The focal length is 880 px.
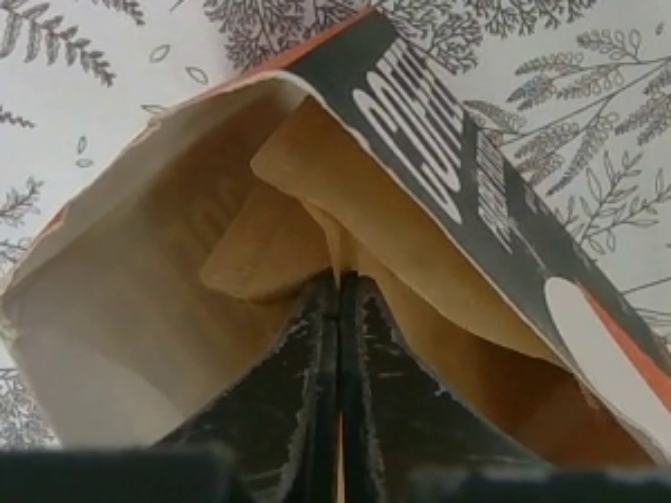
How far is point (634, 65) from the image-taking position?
0.230 metres

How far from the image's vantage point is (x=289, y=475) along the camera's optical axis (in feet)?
0.238

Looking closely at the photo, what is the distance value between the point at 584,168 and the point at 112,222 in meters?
0.139

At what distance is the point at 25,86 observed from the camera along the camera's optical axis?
9.96 inches

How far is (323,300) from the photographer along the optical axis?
0.438 feet

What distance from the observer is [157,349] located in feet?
0.507

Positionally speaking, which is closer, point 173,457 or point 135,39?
point 173,457

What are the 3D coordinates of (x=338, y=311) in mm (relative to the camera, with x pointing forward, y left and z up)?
(133, -1, -9)

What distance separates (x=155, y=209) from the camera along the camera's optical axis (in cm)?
16.3

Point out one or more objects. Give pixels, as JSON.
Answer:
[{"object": "filter box", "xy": [412, 130]}, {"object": "brown filters", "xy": [294, 209]}]

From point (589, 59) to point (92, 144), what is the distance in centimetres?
14.3

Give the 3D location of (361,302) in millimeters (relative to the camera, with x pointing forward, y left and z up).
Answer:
(133, -4, -8)

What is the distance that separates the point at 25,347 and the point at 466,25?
0.491ft

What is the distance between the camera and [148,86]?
24.8cm

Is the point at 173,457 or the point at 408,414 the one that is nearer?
the point at 173,457

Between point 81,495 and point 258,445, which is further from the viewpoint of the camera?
point 258,445

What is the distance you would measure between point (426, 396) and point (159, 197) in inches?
3.35

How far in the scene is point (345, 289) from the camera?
0.466 feet
